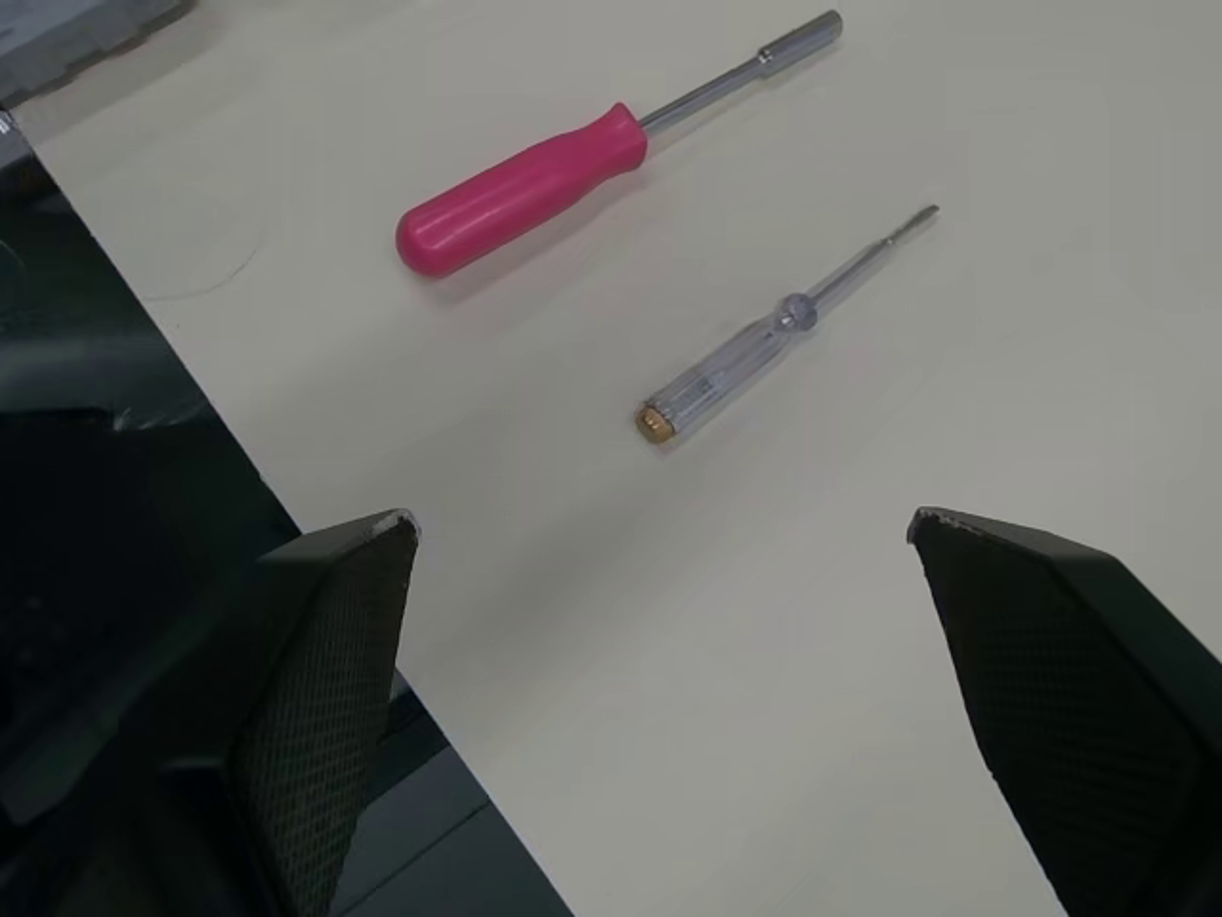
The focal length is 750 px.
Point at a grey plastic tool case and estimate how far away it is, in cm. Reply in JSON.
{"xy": [52, 39], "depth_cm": 22.5}
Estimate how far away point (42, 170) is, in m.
0.232
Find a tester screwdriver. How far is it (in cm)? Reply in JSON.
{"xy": [722, 373], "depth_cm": 25.7}
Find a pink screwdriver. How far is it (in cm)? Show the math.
Pixel: (499, 205)
Endpoints: (609, 114), (637, 168)
Size in pixels = sqrt((637 - 609)**2 + (168 - 114)**2) = 61 px
True size ~ 2.0 cm
Distance = focal length * true size / size in pixels = 750 * 2.0 / 61 = 24.6 cm
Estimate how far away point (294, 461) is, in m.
0.241
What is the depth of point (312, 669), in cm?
6.9
